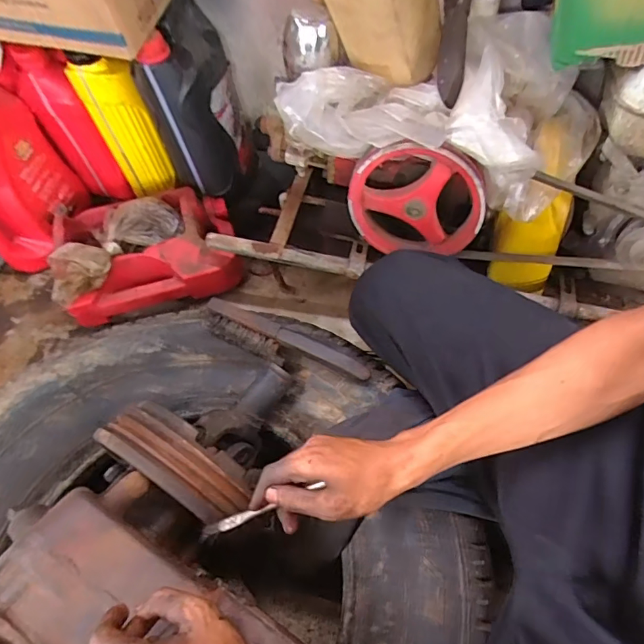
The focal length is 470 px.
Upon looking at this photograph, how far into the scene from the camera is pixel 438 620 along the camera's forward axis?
40.3cm

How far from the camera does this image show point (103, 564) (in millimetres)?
418

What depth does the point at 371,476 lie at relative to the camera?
1.231ft

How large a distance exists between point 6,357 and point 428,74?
81.2 cm

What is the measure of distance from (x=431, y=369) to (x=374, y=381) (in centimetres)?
10.8

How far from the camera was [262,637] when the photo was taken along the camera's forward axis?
1.135ft

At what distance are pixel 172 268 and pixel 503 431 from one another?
629mm

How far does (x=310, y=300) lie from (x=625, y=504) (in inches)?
24.02

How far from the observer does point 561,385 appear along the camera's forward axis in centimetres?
35.5

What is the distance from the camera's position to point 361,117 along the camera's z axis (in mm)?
619

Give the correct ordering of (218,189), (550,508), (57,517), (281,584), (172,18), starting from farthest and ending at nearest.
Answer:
(218,189)
(172,18)
(281,584)
(57,517)
(550,508)

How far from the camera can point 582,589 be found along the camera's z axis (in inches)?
12.63

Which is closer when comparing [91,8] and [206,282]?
[91,8]

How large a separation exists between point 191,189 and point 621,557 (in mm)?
847

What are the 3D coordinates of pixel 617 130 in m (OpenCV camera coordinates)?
(0.370, -0.235, 0.571)

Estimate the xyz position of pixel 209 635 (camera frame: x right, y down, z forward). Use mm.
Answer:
(-77, 220, 314)

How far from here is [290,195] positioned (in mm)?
849

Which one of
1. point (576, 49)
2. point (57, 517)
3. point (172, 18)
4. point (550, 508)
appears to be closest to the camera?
point (550, 508)

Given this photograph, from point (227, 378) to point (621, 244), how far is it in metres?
0.58

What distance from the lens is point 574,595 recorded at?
31.9 centimetres

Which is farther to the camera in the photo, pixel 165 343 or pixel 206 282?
pixel 206 282

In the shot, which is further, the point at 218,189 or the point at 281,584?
the point at 218,189

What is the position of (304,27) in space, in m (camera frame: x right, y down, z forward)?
(-0.013, -0.354, 0.636)
